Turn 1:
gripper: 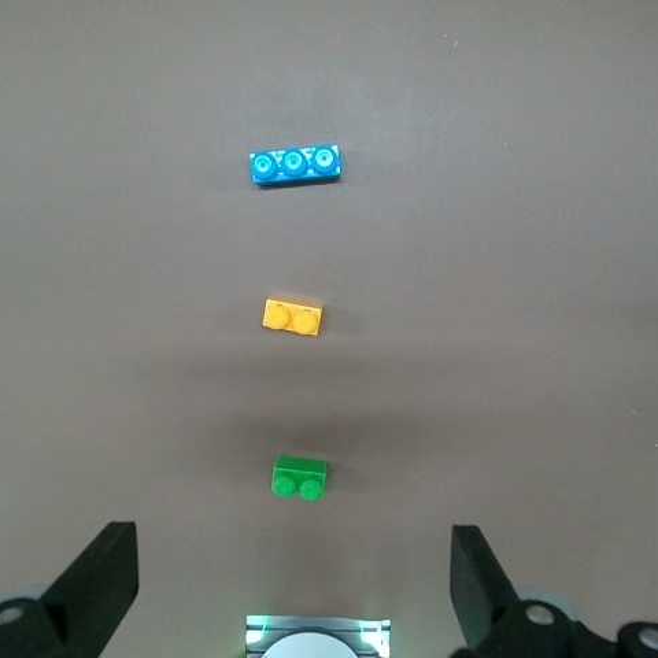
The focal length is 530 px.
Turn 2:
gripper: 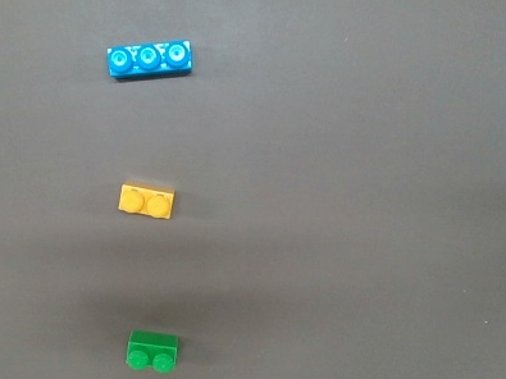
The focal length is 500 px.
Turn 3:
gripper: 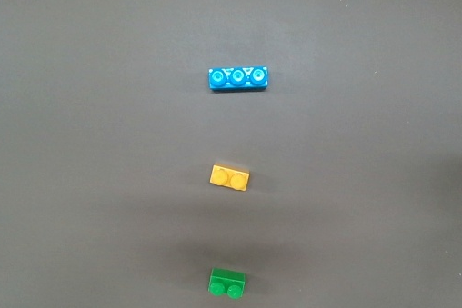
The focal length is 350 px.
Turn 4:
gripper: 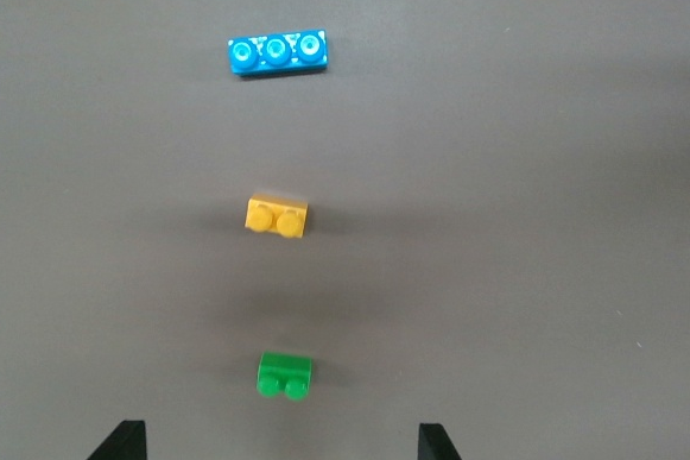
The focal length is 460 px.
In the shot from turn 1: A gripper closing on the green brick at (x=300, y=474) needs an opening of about five centimetres.
